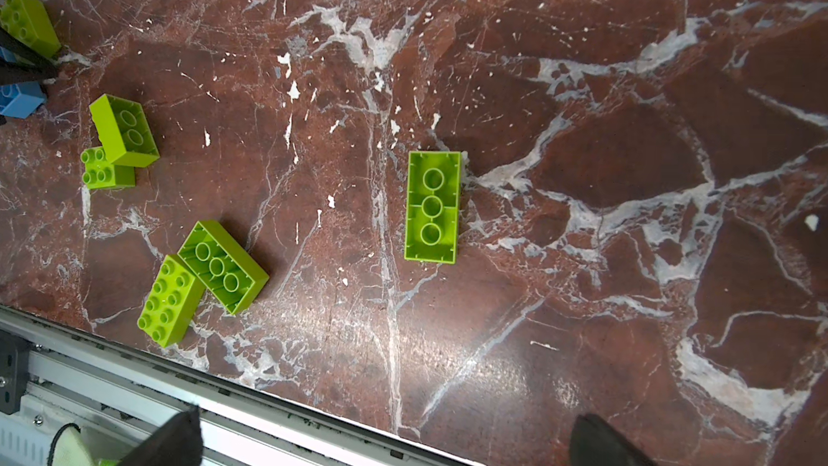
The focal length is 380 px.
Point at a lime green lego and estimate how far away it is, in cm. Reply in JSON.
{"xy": [214, 256], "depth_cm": 28.3}
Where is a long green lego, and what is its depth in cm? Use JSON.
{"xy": [23, 18], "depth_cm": 32.7}
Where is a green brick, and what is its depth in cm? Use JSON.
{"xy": [118, 117], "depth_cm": 29.7}
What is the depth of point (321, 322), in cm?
28.0
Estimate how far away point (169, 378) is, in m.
0.329
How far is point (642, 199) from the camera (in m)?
0.220
